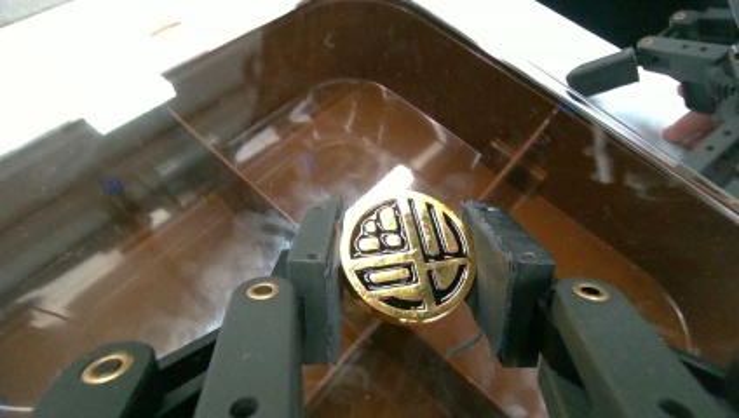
Measured from the camera, the spot at pixel (135, 237) is 178 millimeters away.
Measured from the camera, the spot at pixel (539, 195) is 209 millimeters away.
Measured from the camera, the spot at pixel (100, 28) is 257 millimeters away.
Measured from the camera, the spot at pixel (572, 30) is 304 millimeters away.
